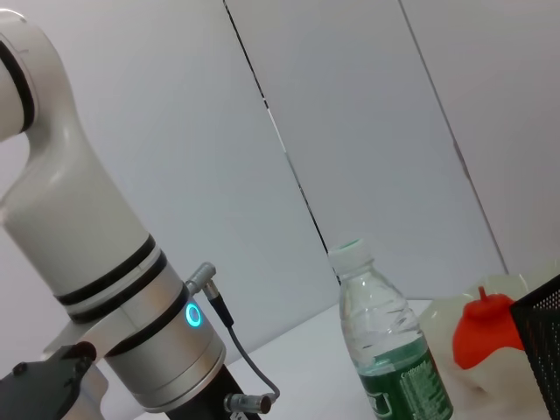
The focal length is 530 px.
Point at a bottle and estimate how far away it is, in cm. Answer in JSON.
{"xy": [385, 346], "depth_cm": 39.6}
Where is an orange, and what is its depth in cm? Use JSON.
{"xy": [479, 330], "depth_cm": 48.3}
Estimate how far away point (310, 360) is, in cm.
75.5
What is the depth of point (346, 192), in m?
0.887
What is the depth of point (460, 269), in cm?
72.3
